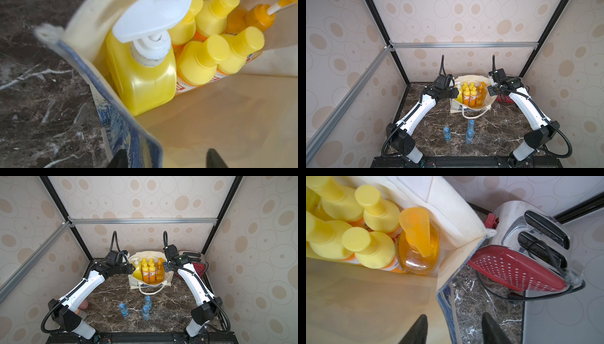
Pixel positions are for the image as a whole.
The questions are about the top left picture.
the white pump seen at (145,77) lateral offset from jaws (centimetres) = left: 2
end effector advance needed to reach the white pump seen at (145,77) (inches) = 3
